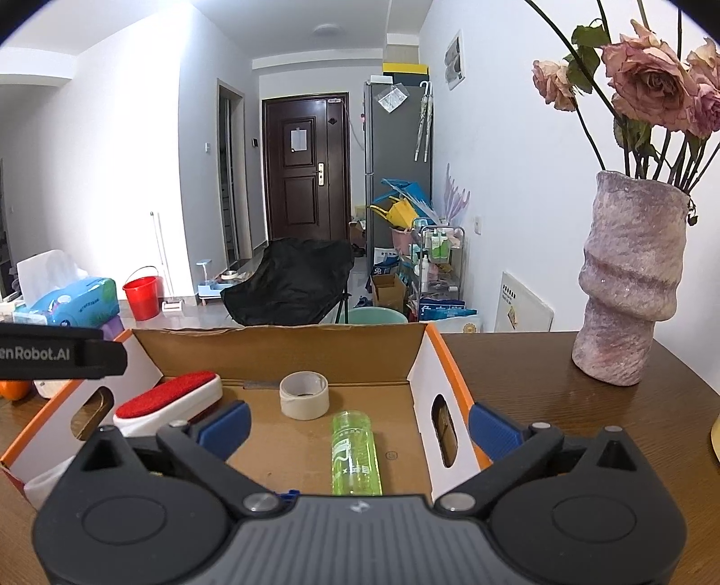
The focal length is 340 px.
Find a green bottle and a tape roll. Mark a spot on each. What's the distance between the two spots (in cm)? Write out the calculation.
Green bottle: at (355, 452), depth ≈ 22.0 cm
Tape roll: at (303, 395), depth ≈ 31.6 cm
Offset in the image plane ≈ 5.5 cm
Depth offset = 31.6 − 22.0 = 9.6 cm
Total distance = √(offset in the image plane² + depth offset²) = √(5.5² + 9.6²) = 11.1 cm
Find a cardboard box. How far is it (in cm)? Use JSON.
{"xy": [279, 348], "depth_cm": 32.2}
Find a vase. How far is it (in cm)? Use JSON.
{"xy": [630, 288], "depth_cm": 26.5}
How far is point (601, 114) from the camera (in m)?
0.54
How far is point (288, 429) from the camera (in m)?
0.28
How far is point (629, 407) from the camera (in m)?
0.28
